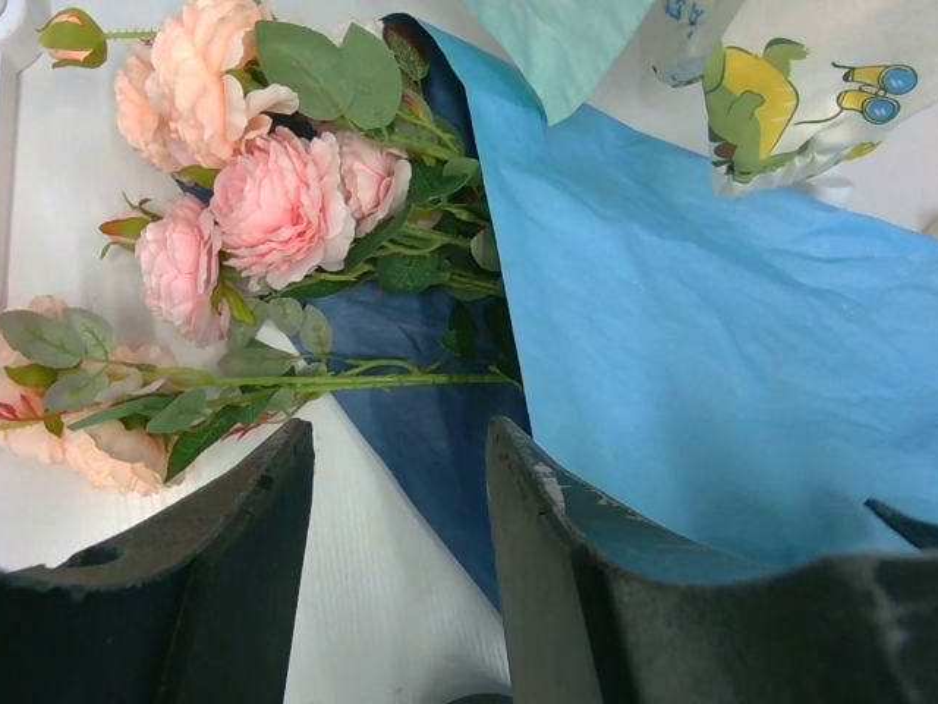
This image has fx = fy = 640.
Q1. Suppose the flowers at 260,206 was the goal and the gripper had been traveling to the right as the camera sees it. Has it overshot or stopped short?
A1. overshot

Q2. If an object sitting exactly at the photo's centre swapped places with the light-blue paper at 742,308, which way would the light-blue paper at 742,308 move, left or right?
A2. left

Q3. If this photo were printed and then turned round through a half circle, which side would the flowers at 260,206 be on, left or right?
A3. right

